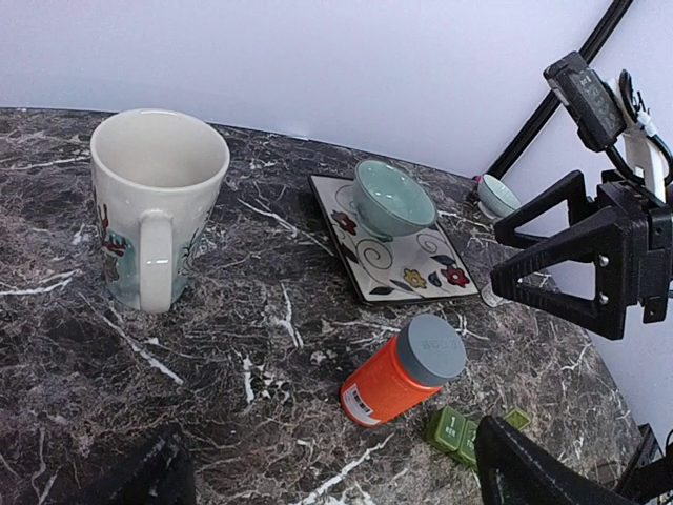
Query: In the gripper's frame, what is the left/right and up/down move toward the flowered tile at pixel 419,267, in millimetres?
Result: Right 115 millimetres, down 115 millimetres
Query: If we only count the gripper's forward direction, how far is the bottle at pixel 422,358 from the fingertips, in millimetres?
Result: 113 millimetres
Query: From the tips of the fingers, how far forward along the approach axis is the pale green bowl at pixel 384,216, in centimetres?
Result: 32.5 centimetres
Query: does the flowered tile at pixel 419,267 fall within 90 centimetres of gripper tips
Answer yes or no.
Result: Yes
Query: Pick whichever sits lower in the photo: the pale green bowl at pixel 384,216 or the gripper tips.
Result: The gripper tips
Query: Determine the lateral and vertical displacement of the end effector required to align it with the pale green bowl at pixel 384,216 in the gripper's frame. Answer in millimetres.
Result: Right 60 millimetres, down 38 millimetres
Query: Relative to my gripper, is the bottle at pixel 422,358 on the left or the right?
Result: Right
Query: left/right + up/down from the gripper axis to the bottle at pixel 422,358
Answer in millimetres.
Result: Right 58 millimetres, down 64 millimetres
